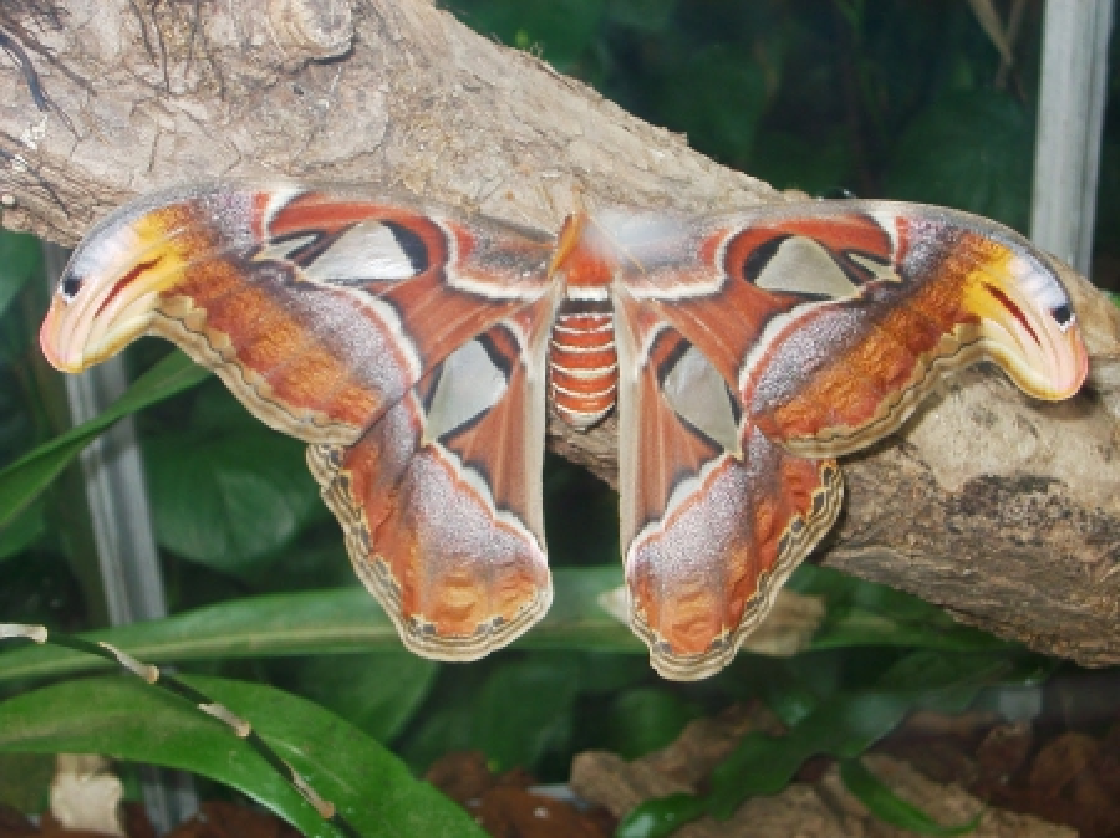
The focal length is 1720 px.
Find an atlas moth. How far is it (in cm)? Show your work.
Position in the image: (581, 346)
Endpoints: (43, 346), (1073, 391)
Size in pixels = √((1073 - 43)² + (391 - 346)²) = 1031 px
True size ≈ 22.5 cm
Depth = focal length × true size / size in pixels = 1720 × 22.5 / 1031 = 37.5 cm
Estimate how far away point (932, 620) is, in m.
0.543
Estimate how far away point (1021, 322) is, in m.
0.353
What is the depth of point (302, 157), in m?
0.384
